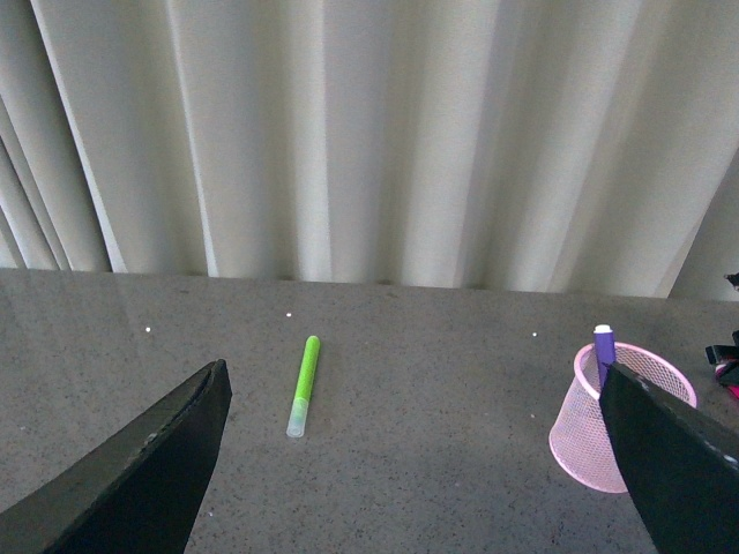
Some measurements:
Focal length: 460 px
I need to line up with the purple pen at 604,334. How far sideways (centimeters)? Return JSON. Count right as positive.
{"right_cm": 19}
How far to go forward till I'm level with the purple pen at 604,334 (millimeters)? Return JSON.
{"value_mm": 231}
